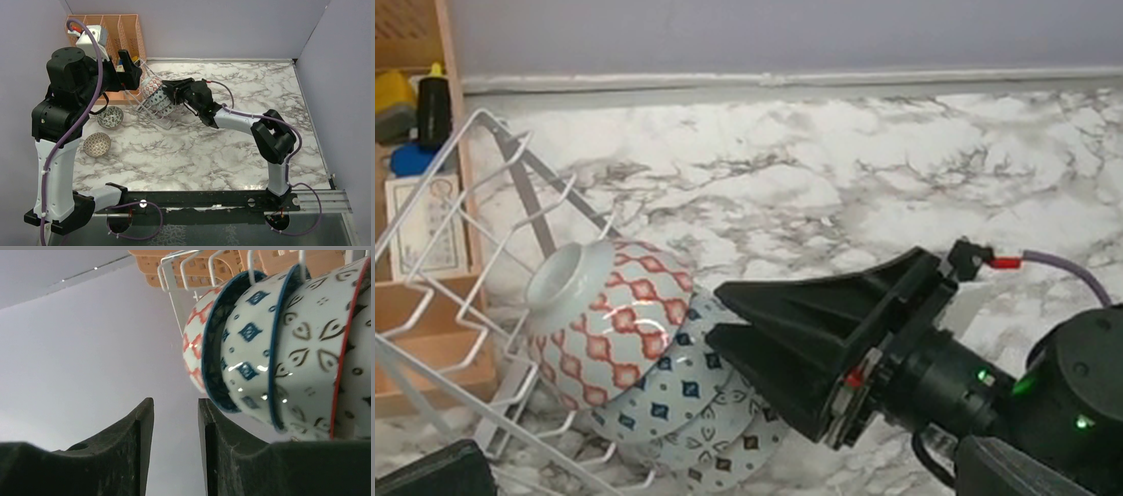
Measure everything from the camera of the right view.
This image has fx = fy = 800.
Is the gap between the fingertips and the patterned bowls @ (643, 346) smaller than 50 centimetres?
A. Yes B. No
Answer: A. Yes
